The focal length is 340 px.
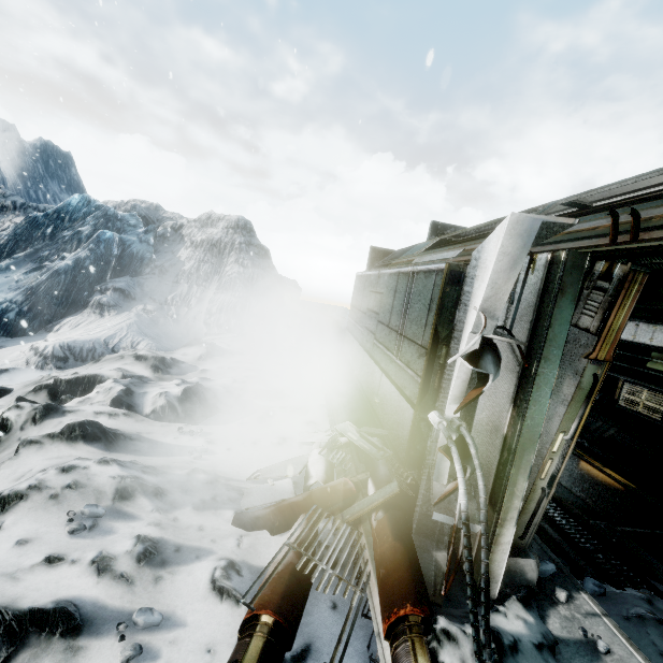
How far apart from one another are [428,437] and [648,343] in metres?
9.66

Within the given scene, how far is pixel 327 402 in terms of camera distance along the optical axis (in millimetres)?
7044

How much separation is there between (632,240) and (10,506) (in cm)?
485

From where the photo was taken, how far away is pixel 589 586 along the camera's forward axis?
11.4ft

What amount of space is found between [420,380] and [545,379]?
189 centimetres

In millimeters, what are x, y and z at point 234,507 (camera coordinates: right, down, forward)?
(-986, 1802, 3509)

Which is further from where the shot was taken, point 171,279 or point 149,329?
point 171,279

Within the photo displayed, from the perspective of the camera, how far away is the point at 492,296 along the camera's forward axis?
2.01 metres

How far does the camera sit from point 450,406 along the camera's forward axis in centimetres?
262

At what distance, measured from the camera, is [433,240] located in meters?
7.75

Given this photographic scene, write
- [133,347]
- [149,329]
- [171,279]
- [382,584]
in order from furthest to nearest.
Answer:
[171,279] > [149,329] > [133,347] > [382,584]

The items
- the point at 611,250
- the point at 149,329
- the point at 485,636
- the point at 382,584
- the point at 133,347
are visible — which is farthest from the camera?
the point at 149,329

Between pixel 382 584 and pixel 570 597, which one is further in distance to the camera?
pixel 570 597

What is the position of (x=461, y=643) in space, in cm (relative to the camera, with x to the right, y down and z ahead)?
(80, 191, 208)

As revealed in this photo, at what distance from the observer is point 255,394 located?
22.8 feet

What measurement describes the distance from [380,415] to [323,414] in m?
1.21

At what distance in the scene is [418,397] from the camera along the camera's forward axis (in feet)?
14.0

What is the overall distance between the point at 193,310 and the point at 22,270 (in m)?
6.13

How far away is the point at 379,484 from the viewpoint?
12.3ft

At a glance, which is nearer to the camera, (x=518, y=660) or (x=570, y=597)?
(x=518, y=660)

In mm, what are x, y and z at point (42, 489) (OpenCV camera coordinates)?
(-2442, 1338, 2926)

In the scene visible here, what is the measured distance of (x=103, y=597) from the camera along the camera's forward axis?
230 cm

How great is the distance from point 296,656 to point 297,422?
150 inches
